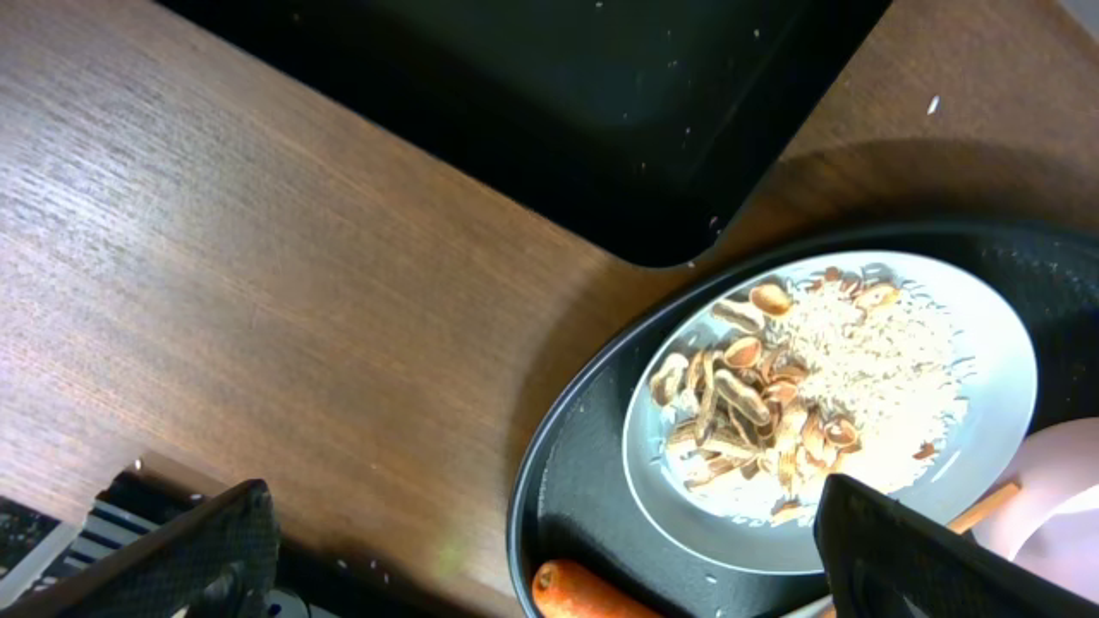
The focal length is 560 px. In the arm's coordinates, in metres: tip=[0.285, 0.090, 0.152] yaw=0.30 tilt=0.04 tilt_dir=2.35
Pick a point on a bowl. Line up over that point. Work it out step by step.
Bowl: pixel (768, 550)
Spot straight below the gripper: (556, 236)
Gap right in the image ≈ 0.124 m
Gap up in the image ≈ -0.183 m
Image right, in the arm's axes = (cos(yaw), sin(yaw)) = (cos(0.30), sin(0.30)) = (0.955, 0.296)
Image up, in the arm's axes = (-sin(yaw), cos(yaw)) = (-0.296, 0.955)
Move = gap right · image right + gap up · image up = 0.124 · (0.955, 0.296) + (-0.183) · (-0.296, 0.955) = (0.173, -0.138) m
New position = tip + move = (0.285, 0.090) + (0.173, -0.138) = (0.458, -0.048) m
Distance to move = √(0.173² + (-0.138)²) = 0.221 m
Lined up before the move (within 0.02 m)? 0.221 ≥ 0.02, so no
